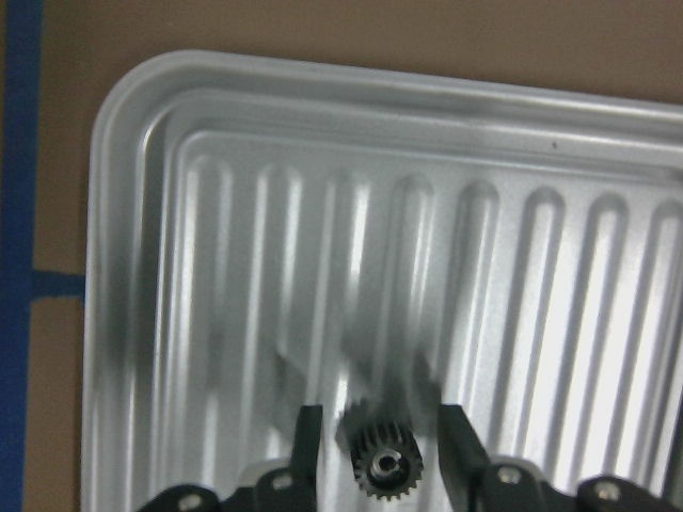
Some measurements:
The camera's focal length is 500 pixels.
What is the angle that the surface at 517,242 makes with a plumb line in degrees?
90 deg.
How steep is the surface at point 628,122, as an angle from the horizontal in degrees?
30 deg.
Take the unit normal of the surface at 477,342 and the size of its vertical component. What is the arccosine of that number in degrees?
0 deg.
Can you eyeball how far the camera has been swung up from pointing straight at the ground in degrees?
8 deg.
